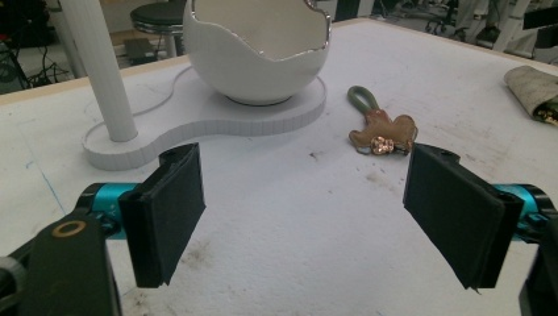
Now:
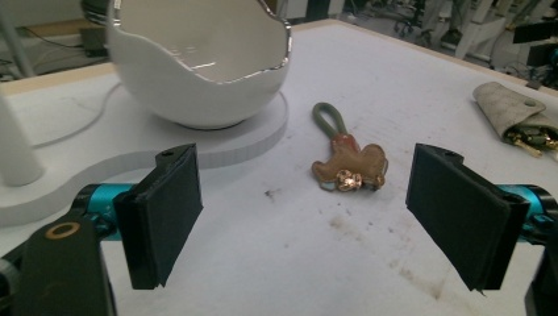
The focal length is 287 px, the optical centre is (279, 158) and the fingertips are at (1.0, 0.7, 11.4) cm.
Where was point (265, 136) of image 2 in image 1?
[308, 110]
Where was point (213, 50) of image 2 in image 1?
[263, 39]
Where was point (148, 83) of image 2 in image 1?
[216, 63]
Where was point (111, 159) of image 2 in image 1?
[185, 126]
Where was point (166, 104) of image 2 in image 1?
[229, 80]
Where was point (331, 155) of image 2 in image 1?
[366, 126]
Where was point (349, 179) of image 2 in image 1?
[382, 145]
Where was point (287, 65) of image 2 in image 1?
[328, 47]
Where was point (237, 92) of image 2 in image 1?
[287, 70]
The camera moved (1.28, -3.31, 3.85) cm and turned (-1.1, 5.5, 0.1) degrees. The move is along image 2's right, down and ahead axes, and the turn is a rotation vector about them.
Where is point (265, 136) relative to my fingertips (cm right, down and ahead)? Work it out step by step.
Same point in image 1: (308, 110)
Lens distortion: small
With the camera's turn undone = (308, 110) rotated by (1.1, -5.5, -0.1) degrees = (280, 105)
Parallax in y = 105 - 136 = -31 px
Pixels from centre = 105 - 158 = -53 px
Depth = (focal length × move down - pixels from centre × move ahead) / parallax = (287 × (-3.31) - (-53) × 3.85) / (-31) = (-949.97 - (-204.05)) / (-31) = -745.92 / (-31) = 24.1 cm
Right of the camera = (x - centre x) × depth / focal length = (265 - 279) × 24.1 / 287 = -1.2 cm
Down from the camera = (y - centre y) × depth / focal length = (136 - 158) × 24.1 / 287 = -1.8 cm
Offset = (right, down, depth) - fingertips = (-1.2, -1.8, 24.1) - (1.0, 0.7, 11.4) = (-2.2, -2.5, 12.7) cm
If I closed now, would that point be between the fingertips? no
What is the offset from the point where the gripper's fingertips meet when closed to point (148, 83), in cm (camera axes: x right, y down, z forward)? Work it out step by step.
Same point in image 1: (216, 63)
Lens distortion: small
With the camera's turn undone = (216, 63) rotated by (1.1, -5.5, -0.1) degrees = (186, 54)
Parallax in x = 186 - 148 = 38 px
Pixels from centre = 186 - 279 = -93 px
Depth = (focal length × move right - pixels from centre × move ahead) / parallax = (287 × 1.28 - (-93) × 3.85) / 38 = (367.36 - (-358.05)) / 38 = 725.41 / 38 = 19.1 cm
Right of the camera = (x - centre x) × depth / focal length = (148 - 279) × 19.1 / 287 = -8.7 cm
Down from the camera = (y - centre y) × depth / focal length = (83 - 158) × 19.1 / 287 = -5.0 cm
Offset = (right, down, depth) - fingertips = (-8.7, -5.0, 19.1) - (1.0, 0.7, 11.4) = (-9.7, -5.7, 7.7) cm
If I closed now, would that point be between the fingertips? no
